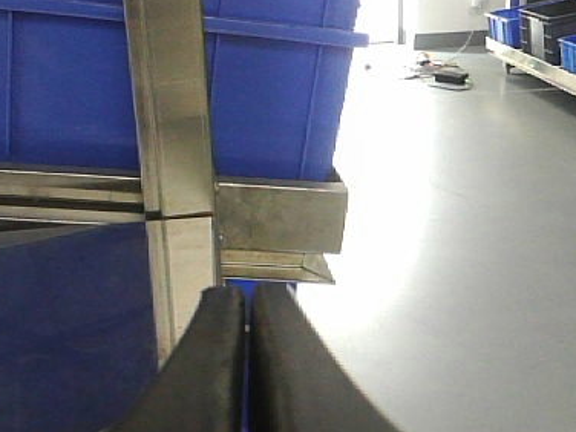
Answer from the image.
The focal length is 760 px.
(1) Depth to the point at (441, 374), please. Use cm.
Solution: About 190.5 cm.
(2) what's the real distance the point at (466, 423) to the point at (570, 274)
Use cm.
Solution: That's roughly 80.2 cm.
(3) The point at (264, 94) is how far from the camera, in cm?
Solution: Depth: 73.3 cm.
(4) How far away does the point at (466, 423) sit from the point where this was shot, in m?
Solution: The camera is 1.737 m from the point at (466, 423).
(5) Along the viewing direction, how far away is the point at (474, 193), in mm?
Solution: About 2942 mm.
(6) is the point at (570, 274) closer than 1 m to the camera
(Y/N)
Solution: N
